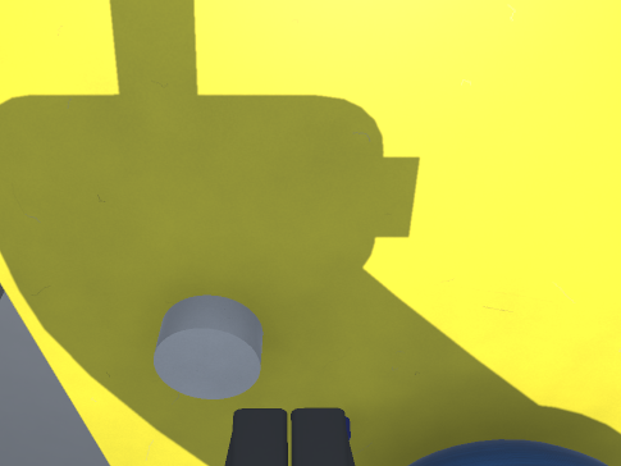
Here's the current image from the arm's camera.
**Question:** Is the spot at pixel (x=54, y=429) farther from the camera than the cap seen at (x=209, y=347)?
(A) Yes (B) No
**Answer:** (A)

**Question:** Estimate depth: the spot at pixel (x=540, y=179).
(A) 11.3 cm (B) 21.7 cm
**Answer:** (B)

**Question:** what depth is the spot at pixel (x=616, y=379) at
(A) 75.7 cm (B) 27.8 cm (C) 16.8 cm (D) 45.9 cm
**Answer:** (B)

